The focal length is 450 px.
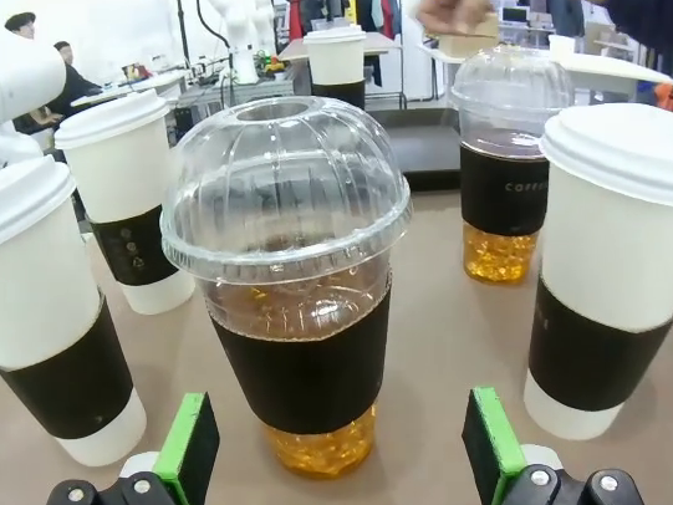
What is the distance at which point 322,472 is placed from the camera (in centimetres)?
20.9

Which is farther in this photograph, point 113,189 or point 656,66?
point 656,66

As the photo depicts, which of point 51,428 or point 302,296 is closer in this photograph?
point 302,296

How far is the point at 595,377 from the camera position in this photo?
18.3 centimetres

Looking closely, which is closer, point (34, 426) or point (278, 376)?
point (278, 376)

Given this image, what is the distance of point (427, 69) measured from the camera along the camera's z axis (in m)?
4.265

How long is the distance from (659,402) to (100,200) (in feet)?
1.307

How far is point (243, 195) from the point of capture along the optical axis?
129 millimetres

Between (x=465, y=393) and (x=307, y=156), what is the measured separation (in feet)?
0.615

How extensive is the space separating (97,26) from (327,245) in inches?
88.81

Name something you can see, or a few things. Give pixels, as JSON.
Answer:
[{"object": "clear dome-lidded cup", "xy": [291, 275]}]

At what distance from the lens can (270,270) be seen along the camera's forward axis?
0.124 metres

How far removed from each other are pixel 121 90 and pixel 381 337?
2252mm

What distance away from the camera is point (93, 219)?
0.986 ft

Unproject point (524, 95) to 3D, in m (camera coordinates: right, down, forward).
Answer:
(0.117, -0.100, 0.255)

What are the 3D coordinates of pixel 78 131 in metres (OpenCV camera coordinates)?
(-0.170, -0.082, 0.257)

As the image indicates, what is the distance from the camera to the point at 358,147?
139mm

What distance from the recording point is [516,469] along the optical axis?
0.093 m
